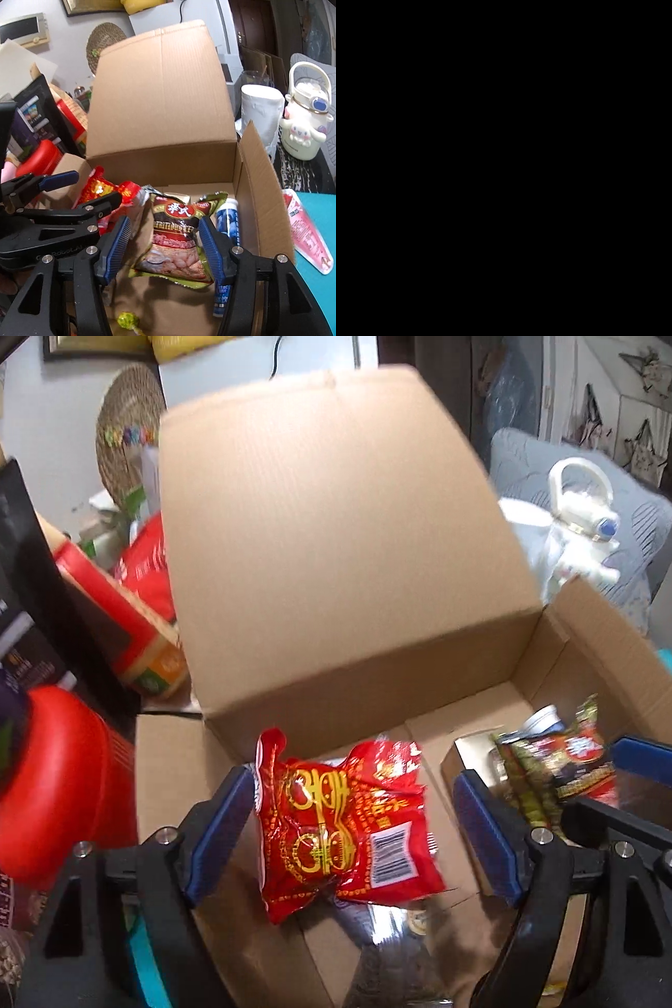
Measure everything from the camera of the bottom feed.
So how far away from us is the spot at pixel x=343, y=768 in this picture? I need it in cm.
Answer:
16.4
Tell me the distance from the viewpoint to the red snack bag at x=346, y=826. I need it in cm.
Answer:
14.0
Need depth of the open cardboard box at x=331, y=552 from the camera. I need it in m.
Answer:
0.167
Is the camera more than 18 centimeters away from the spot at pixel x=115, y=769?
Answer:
No
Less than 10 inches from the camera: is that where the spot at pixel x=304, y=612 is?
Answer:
Yes
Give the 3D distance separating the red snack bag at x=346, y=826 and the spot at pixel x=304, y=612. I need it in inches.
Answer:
4.3
